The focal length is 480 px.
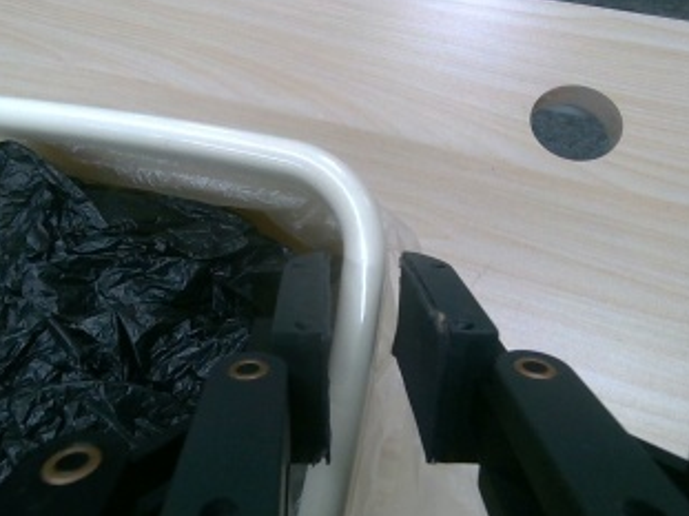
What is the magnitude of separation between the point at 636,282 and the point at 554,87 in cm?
12.2

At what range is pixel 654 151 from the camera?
0.894 feet

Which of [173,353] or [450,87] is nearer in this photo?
[173,353]

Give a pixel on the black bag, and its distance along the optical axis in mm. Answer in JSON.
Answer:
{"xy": [54, 293], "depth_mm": 108}

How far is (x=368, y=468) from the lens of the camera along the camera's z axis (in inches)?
9.03

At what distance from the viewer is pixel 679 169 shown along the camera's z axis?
26.9cm

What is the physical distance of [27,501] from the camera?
0.159 feet

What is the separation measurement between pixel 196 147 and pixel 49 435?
0.073 m

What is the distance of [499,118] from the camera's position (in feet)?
0.932

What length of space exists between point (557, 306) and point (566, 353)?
23 mm

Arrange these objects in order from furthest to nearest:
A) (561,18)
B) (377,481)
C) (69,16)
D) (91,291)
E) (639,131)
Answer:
(69,16)
(561,18)
(639,131)
(377,481)
(91,291)

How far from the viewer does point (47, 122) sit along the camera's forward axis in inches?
4.85

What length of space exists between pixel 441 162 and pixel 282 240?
7.09 inches

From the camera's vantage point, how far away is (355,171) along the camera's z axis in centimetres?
27.8

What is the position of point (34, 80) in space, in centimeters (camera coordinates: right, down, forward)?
(-20.9, -11.9, 31.2)

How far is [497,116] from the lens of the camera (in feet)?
0.933

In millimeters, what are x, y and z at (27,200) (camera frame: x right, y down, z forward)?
(-82, -15, 120)

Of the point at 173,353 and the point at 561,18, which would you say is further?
the point at 561,18
